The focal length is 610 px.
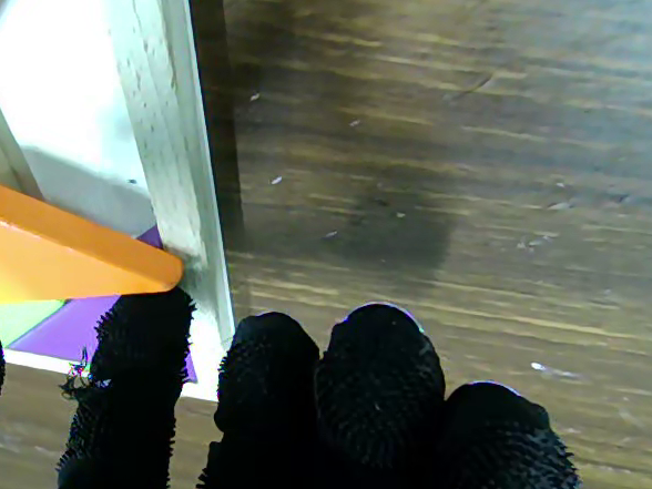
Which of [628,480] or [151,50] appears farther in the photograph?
[628,480]

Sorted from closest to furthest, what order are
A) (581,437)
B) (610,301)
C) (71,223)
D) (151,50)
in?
(151,50)
(71,223)
(610,301)
(581,437)

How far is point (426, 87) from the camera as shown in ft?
0.348

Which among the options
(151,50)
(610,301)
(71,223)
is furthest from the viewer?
(610,301)

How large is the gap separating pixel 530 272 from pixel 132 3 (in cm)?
9.5

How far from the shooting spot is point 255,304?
16.3 centimetres

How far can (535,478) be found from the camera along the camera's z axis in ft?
0.254

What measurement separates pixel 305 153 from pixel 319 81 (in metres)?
0.016

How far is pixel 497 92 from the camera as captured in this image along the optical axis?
10.6cm

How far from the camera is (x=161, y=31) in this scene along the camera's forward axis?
0.307 feet

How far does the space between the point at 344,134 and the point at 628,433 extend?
13.0 cm

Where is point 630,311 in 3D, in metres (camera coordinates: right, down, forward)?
(0.063, 0.015, 0.144)

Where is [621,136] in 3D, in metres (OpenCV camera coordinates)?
(0.046, -0.017, 0.110)

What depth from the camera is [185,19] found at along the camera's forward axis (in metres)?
0.097

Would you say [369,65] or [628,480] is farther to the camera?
[628,480]

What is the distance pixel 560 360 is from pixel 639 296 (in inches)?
1.15

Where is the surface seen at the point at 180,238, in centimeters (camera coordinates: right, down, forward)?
(-3.2, -0.1, 13.0)

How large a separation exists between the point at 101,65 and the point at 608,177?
89 millimetres

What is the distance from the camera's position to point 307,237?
0.453ft

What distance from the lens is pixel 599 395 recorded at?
17.2 cm

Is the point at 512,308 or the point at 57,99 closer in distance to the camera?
the point at 57,99

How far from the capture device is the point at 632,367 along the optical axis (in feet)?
0.525

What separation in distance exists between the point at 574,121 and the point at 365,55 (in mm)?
35
